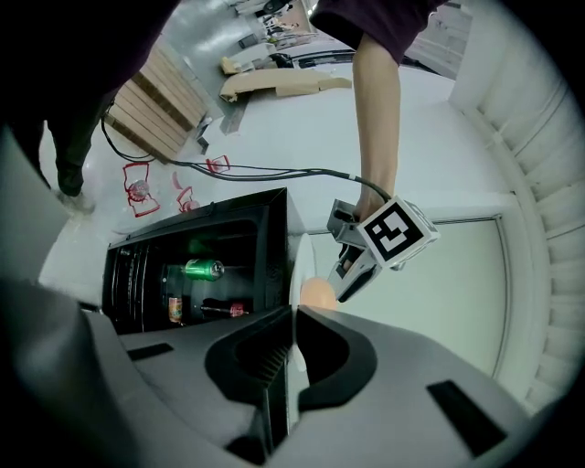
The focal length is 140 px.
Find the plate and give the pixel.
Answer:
(297, 266)

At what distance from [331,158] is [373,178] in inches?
29.35

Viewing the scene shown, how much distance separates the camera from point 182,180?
27.14 inches

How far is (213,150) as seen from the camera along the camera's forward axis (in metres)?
1.063

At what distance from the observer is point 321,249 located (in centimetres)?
77.5

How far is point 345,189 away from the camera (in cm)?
69.5

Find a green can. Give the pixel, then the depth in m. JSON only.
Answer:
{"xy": [203, 268], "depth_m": 0.321}

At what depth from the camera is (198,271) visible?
1.054 ft

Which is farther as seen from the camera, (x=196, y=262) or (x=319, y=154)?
(x=319, y=154)

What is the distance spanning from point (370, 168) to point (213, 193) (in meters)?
0.945

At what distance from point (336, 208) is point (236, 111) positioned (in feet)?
6.242

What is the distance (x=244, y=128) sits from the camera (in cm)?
106.4

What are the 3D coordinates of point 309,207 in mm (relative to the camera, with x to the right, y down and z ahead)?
(75, -144, 695)

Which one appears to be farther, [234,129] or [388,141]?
[234,129]

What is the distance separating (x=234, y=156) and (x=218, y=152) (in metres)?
0.254

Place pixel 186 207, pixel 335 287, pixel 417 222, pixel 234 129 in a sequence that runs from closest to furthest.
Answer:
pixel 417 222 < pixel 335 287 < pixel 186 207 < pixel 234 129

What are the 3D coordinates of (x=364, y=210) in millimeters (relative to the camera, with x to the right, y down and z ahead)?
(101, -36, 188)

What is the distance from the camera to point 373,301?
0.678m

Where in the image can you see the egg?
[317,292]

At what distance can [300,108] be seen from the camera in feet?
3.276
